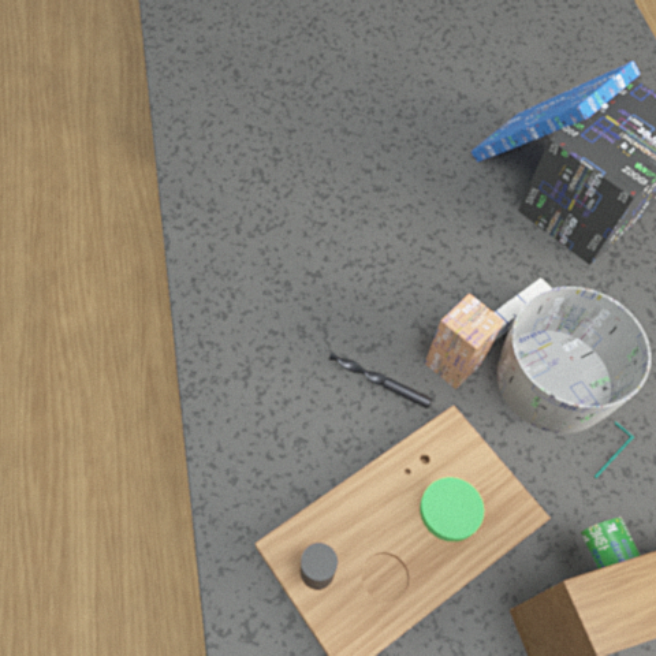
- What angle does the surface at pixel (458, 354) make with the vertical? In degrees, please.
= 0
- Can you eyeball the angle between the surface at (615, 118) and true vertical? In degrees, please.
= 90
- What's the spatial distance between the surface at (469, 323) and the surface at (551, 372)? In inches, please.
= 5.1
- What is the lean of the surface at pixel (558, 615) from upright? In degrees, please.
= 0
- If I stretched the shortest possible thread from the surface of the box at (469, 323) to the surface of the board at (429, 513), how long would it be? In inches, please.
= 0.9
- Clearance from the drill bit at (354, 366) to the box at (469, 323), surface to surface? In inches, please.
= 1.0
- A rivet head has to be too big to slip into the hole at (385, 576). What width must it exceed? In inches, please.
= 1.5
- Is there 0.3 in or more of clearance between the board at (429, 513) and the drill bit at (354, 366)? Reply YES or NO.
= YES
